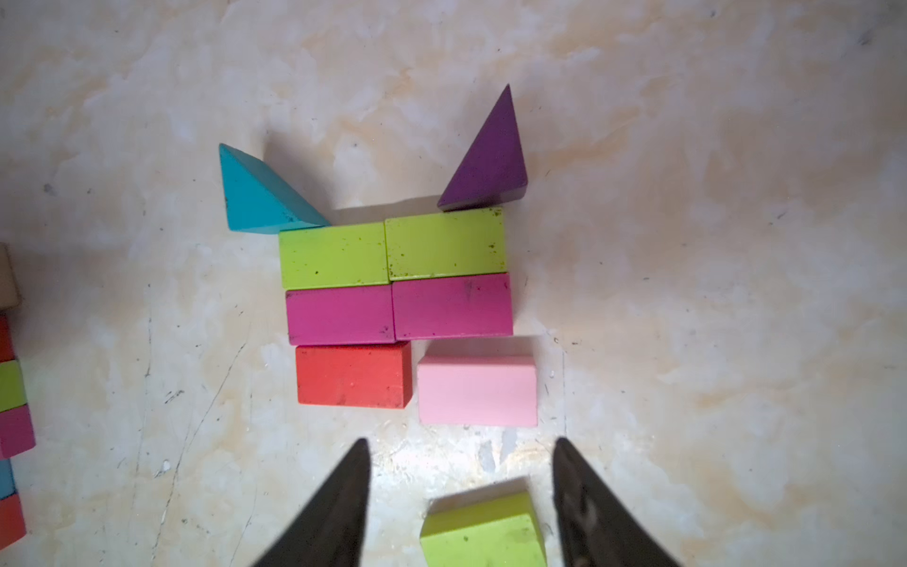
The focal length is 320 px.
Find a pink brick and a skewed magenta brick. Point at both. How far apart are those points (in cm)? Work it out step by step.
Pink brick: at (470, 390), depth: about 16.0 cm
Skewed magenta brick: at (445, 308), depth: about 16.0 cm
Offset in the image plane: about 4.1 cm
Depth offset = 16.0 - 16.0 = 0.0 cm
Distance = sqrt(offset in the image plane^2 + depth offset^2) = sqrt(4.1^2 + 0.0^2) = 4.1 cm
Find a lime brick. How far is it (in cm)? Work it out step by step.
Location: (442, 244)
Edge pixels: (387, 249), (504, 239)
Span in pixels = sqrt((504 - 387)^2 + (249 - 239)^2) = 117 px
Physical span: about 5.9 cm
Distance from the camera = focal length * physical span / span in pixels = 320 * 5.9 / 117 = 16.1 cm
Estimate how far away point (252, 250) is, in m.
0.190
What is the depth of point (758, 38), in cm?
14.8
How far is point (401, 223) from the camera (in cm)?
16.1
